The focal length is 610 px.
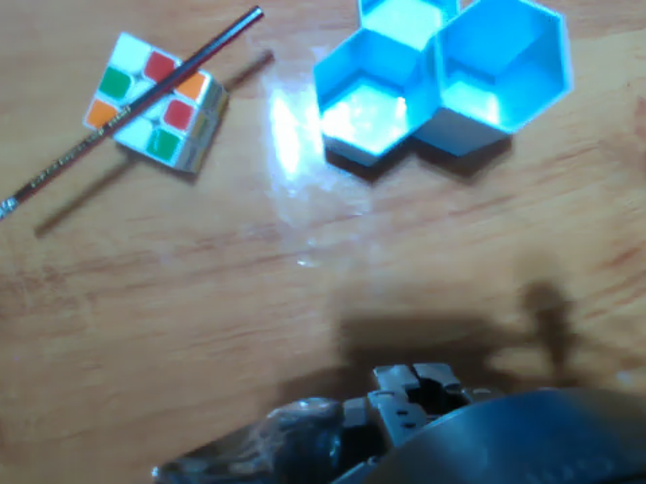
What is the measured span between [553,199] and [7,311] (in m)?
0.329

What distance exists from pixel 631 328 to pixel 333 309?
0.180 metres

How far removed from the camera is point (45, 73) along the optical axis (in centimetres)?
35.5

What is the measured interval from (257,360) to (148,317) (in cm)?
6.9

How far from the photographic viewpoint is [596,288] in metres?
0.372

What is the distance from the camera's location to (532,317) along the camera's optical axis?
36.9 cm

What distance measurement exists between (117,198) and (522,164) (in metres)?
0.242

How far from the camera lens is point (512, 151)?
0.369 m

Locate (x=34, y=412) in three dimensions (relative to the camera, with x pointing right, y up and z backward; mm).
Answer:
(-168, -99, -351)

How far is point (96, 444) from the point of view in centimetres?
35.3

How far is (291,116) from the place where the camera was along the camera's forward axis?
36.2 cm

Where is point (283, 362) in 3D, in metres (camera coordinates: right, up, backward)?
(-0.024, -0.071, -0.360)

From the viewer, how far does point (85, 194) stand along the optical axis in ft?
1.164

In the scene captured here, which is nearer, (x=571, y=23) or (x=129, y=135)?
(x=129, y=135)

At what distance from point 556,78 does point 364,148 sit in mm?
100

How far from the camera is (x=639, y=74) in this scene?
374 millimetres

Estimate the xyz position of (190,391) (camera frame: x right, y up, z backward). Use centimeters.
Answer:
(-7.8, -8.8, -35.7)

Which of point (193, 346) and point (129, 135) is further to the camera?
point (193, 346)

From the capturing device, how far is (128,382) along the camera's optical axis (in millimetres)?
355

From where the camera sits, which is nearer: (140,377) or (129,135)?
(129,135)

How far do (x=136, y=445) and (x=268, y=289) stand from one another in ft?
0.391
